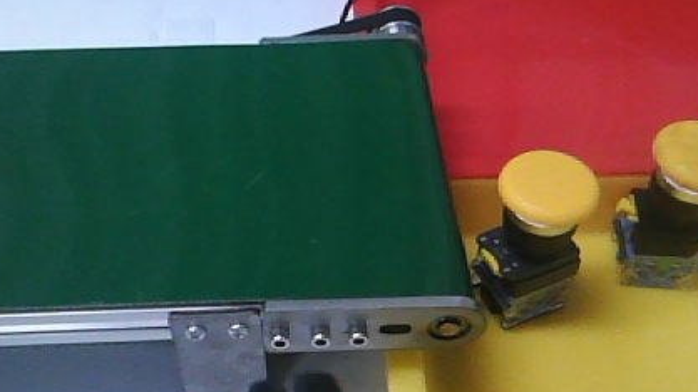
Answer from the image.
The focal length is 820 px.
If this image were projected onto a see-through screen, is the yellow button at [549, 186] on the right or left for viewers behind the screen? left
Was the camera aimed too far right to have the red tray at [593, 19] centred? no
